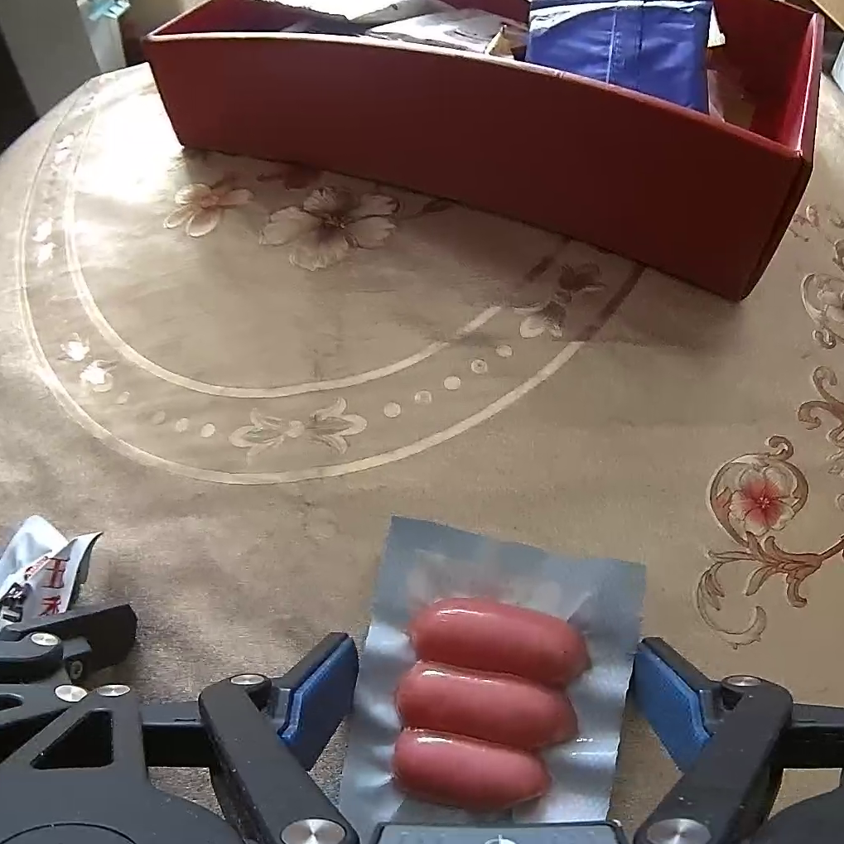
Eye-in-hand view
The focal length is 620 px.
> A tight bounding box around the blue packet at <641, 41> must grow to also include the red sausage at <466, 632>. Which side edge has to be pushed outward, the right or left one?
left
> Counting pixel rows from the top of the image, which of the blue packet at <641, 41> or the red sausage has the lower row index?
the blue packet
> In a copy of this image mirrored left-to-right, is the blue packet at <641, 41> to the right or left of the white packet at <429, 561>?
left
